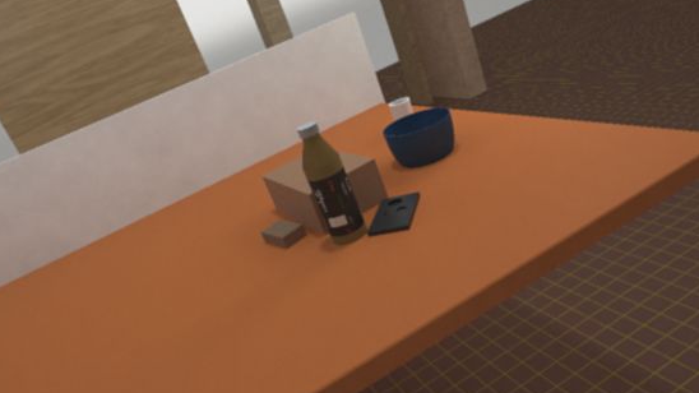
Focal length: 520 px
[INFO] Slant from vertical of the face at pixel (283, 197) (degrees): 0
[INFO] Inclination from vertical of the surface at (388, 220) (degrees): 90
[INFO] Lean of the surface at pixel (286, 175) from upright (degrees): 90
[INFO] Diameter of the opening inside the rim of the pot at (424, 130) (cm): 12
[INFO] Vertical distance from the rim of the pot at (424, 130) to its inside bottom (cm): 7
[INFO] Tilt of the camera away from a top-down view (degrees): 69
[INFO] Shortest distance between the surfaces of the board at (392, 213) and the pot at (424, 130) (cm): 12
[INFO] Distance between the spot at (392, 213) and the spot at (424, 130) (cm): 19
